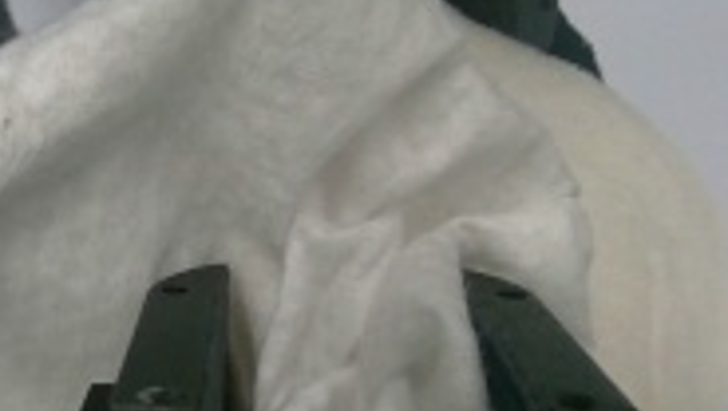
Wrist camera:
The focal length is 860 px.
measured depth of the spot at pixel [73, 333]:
9.5 centimeters
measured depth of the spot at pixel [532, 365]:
7.9 centimeters
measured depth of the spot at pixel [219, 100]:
9.8 centimeters
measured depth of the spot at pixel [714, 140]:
27.0 centimeters
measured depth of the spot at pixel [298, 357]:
9.0 centimeters
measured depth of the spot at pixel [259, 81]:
9.8 centimeters
